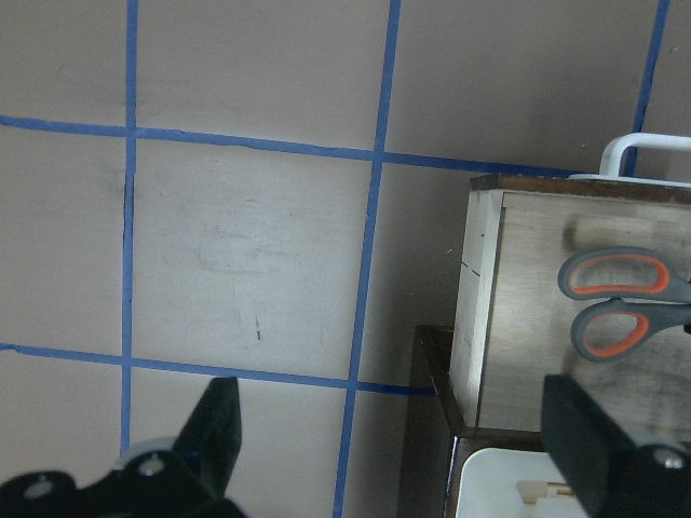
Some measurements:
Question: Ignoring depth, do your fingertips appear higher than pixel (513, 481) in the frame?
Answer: Yes

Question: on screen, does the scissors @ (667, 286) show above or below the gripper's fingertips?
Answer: Above

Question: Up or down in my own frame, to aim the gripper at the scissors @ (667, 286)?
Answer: Down

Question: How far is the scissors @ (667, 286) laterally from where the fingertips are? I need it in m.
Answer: Right 0.213 metres

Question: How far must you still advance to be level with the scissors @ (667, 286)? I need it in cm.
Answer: 21.3 centimetres

